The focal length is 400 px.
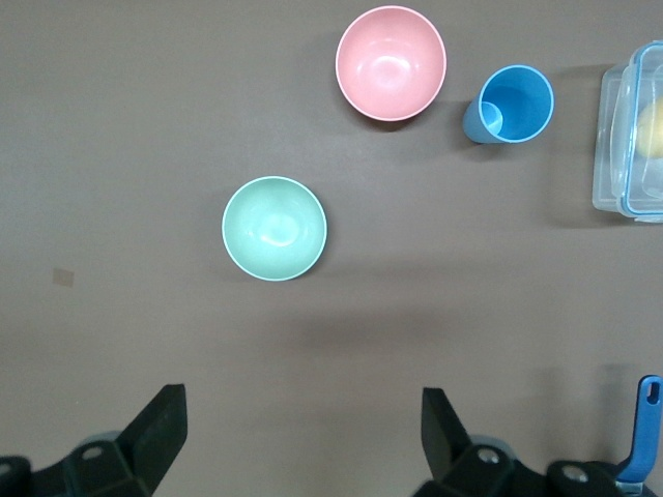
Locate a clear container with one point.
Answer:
(622, 136)

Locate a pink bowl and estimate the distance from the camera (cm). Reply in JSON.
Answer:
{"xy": [390, 62], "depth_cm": 52.7}

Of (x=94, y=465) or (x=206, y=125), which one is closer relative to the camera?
(x=94, y=465)

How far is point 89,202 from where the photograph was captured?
22.35 inches

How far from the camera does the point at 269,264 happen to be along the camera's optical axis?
1.782 ft

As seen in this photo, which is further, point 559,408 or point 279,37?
point 559,408

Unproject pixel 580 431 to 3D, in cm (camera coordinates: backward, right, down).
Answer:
(-59.9, 37.2, 27.4)

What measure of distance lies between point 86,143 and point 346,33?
38.7 cm

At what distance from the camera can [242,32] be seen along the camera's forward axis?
538 millimetres

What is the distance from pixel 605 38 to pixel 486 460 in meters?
0.64

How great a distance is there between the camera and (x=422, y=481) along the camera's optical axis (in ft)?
2.01

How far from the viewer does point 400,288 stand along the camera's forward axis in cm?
57.7

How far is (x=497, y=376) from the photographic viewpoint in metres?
0.59

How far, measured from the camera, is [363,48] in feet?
1.69

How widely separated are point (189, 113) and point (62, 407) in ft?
1.58

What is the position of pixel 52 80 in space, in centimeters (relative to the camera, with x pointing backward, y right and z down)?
(-54.8, -38.9, -23.5)

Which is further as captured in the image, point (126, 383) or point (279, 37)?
point (126, 383)

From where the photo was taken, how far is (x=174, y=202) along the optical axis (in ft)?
1.86

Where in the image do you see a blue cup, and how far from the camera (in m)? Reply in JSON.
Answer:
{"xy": [508, 105], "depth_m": 0.518}

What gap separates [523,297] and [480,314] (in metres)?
0.07
